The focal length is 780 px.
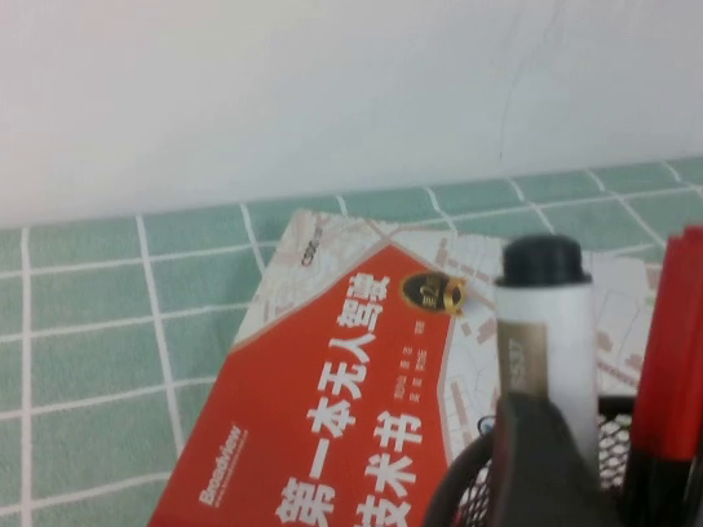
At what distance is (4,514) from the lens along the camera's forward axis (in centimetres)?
24.7

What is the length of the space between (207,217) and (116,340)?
99 mm

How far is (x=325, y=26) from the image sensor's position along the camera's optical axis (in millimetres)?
356

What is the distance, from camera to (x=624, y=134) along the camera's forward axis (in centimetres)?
45.2

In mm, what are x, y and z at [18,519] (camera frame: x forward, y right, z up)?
(246, -105, -81)

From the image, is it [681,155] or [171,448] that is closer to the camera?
[171,448]

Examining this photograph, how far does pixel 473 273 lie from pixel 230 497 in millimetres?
152

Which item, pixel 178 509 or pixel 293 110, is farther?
pixel 293 110

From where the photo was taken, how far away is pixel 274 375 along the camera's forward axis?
0.279 m

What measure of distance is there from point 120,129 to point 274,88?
7.2 centimetres

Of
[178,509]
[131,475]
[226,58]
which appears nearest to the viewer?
[178,509]

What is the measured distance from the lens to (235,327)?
0.328 m

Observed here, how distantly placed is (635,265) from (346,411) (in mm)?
168

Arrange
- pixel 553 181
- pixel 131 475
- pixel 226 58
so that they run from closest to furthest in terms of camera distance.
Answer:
pixel 131 475 < pixel 226 58 < pixel 553 181

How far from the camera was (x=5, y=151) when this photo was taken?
35.1cm

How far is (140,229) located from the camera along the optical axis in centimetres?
38.4

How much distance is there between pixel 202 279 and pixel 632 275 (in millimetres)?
194

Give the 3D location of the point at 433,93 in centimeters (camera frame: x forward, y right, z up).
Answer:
(39.5, 4.1, 8.5)

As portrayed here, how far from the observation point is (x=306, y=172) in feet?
1.330

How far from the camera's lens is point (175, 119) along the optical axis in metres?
0.364

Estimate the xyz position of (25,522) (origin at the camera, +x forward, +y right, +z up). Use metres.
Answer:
(0.246, -0.102, -0.081)

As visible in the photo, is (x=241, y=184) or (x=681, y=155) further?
(x=681, y=155)

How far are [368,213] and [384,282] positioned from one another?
0.087 meters
